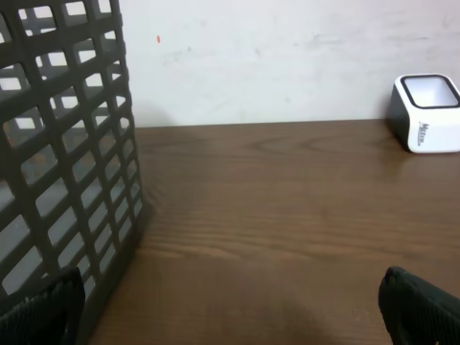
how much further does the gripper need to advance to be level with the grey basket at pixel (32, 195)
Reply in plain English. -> The remaining forward travel before the fingers are even with the grey basket at pixel (32, 195) is 0.069m.
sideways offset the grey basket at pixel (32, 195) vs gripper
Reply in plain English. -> The lateral shift required before the jaws line up with the grey basket at pixel (32, 195) is 0.103m to the left.
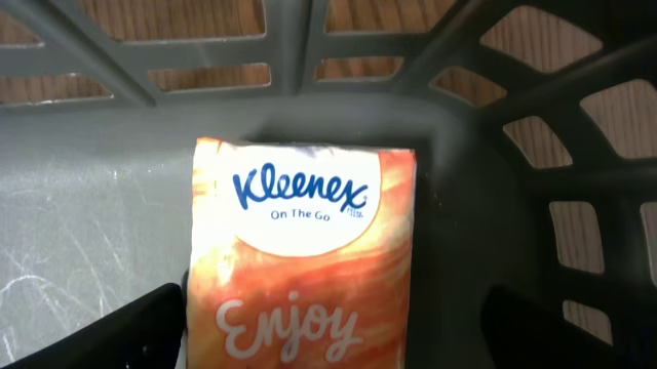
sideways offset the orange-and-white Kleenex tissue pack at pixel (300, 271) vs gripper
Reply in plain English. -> The lateral shift required before the jaws line up with the orange-and-white Kleenex tissue pack at pixel (300, 271) is 0.006m to the left.
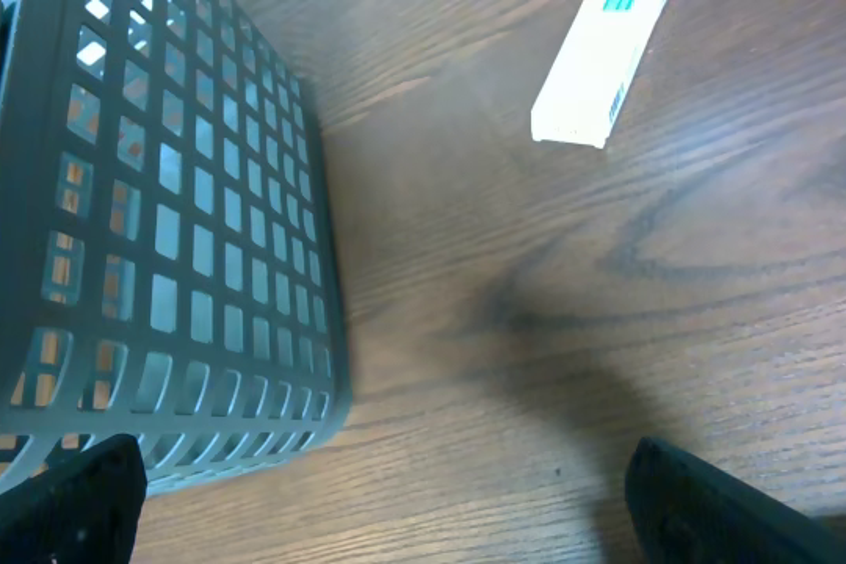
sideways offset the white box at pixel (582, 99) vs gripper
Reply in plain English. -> The lateral shift required before the jaws line up with the white box at pixel (582, 99) is 0.133m to the right.
